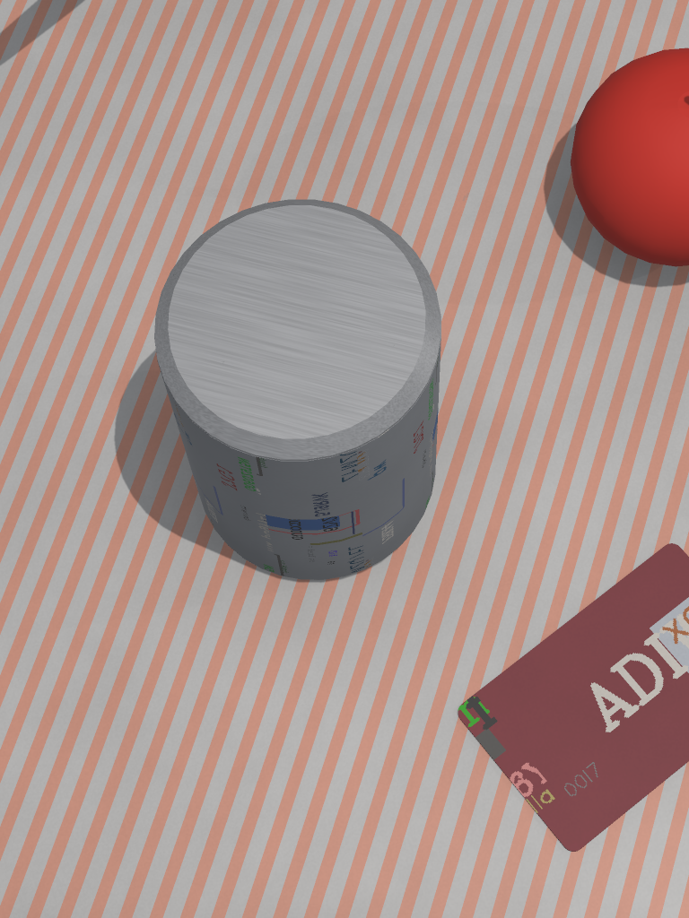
(1) is the camera less than 0.71 meters away from the point at (187,397)
Solution: Yes.
(2) how far apart the can near (304,384) and the card near (597,704)
A rough figure will do.
Solution: Approx. 0.15 meters.
(3) How far into the scene is the card near (597,704), counting from the camera? A rough figure will do.
Solution: Approx. 0.54 meters.
